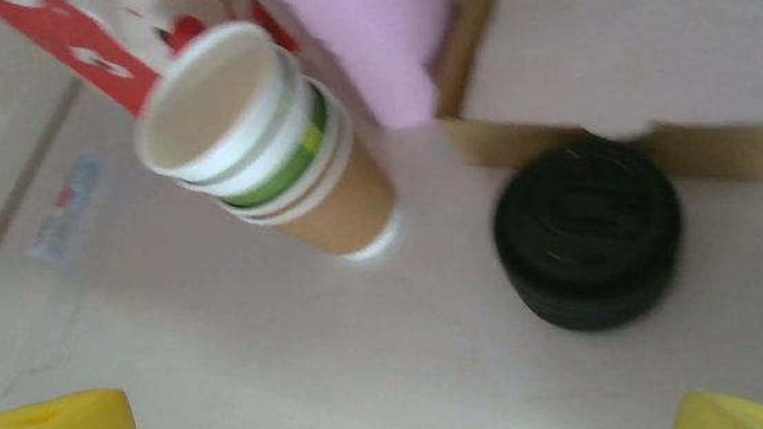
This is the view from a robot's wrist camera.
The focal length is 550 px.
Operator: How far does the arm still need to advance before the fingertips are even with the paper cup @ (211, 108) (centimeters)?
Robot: Around 19.5 cm.
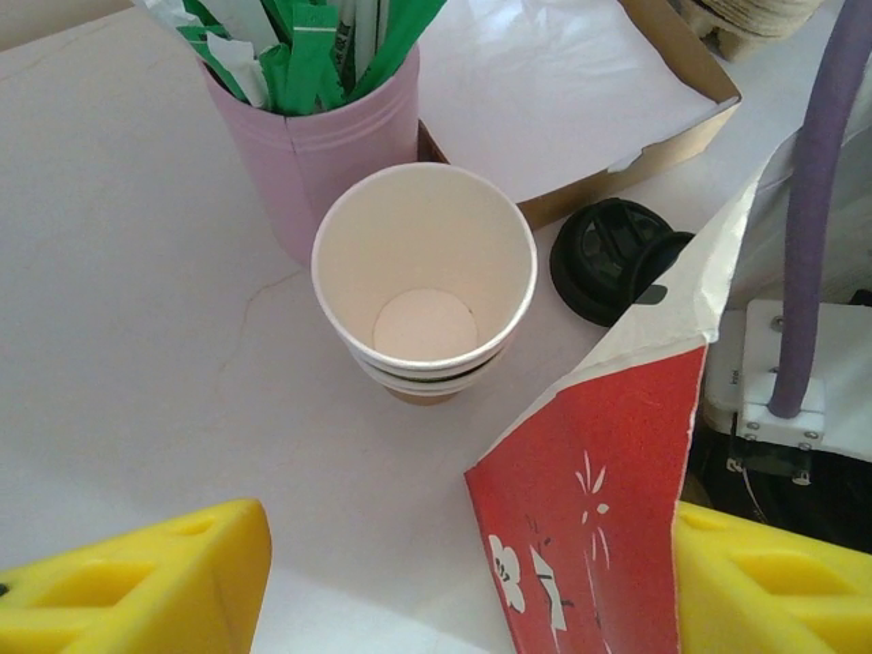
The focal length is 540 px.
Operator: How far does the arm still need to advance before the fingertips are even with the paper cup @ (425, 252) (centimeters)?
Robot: Around 19.6 cm.
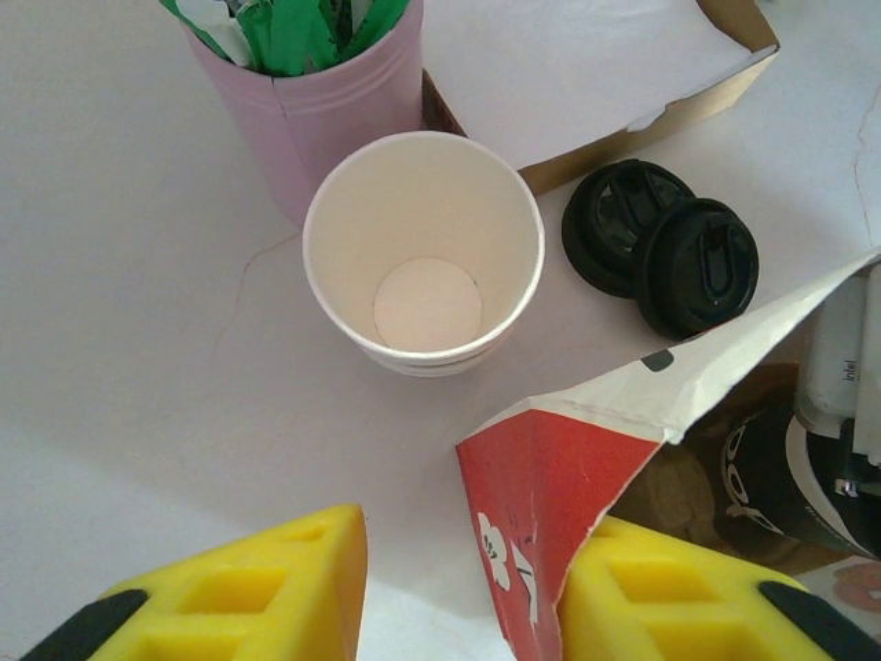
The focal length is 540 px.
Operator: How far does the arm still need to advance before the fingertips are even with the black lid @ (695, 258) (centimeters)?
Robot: Around 23.1 cm.
